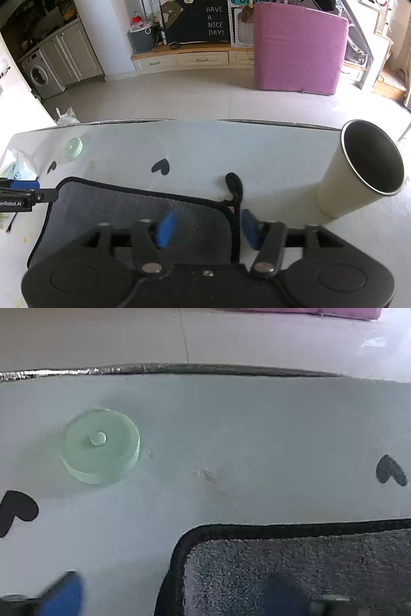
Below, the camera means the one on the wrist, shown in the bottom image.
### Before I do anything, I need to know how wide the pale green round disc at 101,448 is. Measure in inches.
2.0in

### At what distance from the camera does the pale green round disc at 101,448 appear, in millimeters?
241mm

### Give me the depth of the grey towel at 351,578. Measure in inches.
8.3in

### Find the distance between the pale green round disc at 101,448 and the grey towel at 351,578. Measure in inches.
6.6in

